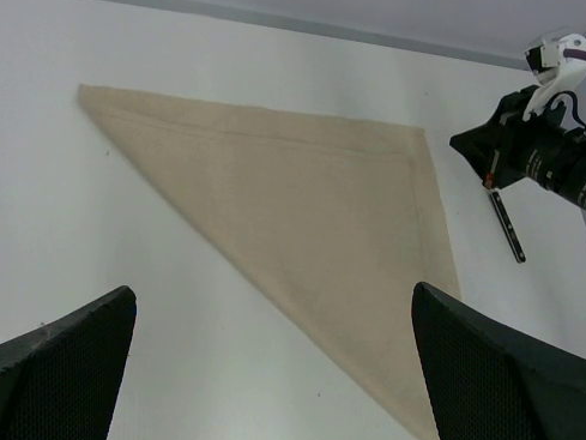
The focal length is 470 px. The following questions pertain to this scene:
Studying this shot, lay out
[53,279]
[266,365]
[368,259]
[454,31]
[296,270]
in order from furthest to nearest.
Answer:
1. [454,31]
2. [368,259]
3. [296,270]
4. [266,365]
5. [53,279]

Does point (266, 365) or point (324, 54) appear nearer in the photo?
point (266, 365)

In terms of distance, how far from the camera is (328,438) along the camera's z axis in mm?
521

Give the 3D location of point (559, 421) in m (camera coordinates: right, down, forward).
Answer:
(0.040, 0.030, 0.071)

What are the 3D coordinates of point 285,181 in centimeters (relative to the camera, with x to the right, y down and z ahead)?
(-0.9, -4.8, 59.7)

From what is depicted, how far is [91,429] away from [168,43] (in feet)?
1.84

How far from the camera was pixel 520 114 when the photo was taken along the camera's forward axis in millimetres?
459

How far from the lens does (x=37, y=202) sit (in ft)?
1.53

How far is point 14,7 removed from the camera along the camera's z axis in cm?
51.8

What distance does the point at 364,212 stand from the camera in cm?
63.5

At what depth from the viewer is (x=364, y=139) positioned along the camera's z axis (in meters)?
0.67

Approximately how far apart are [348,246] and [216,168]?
19.4 cm

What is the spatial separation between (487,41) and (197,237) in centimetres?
63.8

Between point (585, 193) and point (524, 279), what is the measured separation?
1.087 feet

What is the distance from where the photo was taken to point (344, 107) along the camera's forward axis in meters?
0.68

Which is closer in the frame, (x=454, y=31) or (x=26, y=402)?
(x=26, y=402)

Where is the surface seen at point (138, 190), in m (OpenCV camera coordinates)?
(-0.172, -0.033, 0.515)

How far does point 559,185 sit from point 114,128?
464mm

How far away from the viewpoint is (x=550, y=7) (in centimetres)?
77.5

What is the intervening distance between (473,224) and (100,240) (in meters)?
0.53

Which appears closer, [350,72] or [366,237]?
[366,237]

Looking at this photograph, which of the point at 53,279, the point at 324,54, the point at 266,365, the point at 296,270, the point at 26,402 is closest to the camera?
the point at 26,402

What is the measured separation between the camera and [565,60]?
1.389 feet
